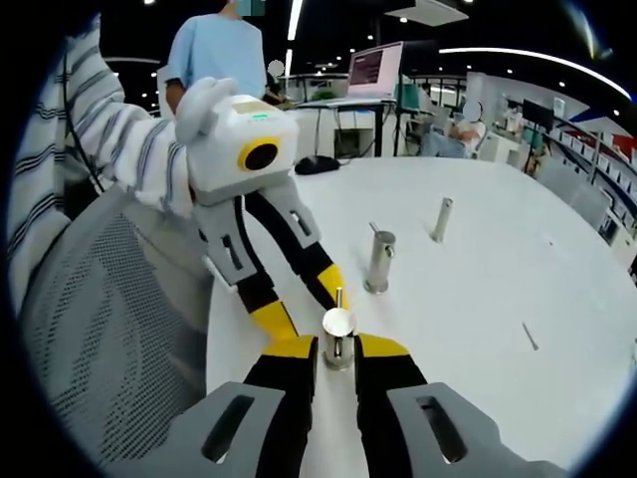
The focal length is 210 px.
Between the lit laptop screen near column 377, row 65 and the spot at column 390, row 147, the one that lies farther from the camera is the spot at column 390, row 147.
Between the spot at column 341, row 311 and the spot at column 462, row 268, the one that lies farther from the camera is the spot at column 462, row 268.
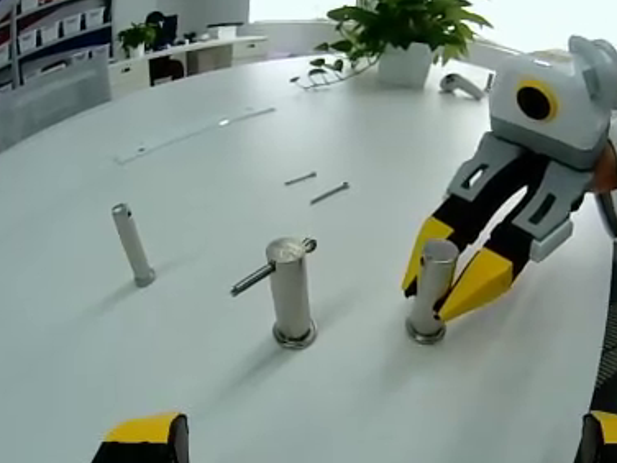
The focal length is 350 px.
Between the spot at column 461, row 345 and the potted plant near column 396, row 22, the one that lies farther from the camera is the potted plant near column 396, row 22.
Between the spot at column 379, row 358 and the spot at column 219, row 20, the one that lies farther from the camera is the spot at column 219, row 20.
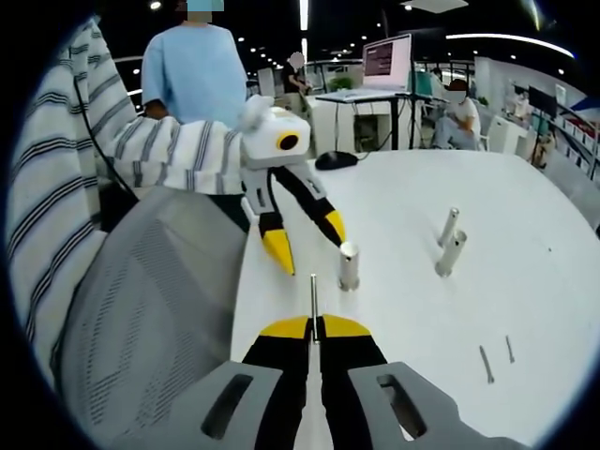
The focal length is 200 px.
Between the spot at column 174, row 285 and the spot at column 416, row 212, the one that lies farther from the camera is the spot at column 416, row 212.
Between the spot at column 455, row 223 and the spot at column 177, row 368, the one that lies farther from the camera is the spot at column 455, row 223.
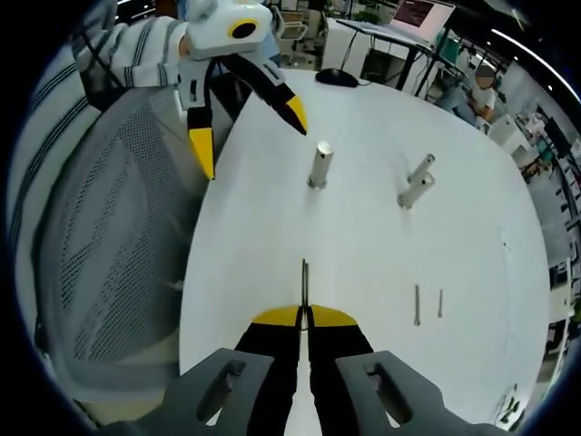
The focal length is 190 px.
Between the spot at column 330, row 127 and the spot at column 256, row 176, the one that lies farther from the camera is the spot at column 330, row 127.
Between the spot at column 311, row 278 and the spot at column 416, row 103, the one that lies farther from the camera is the spot at column 416, row 103.
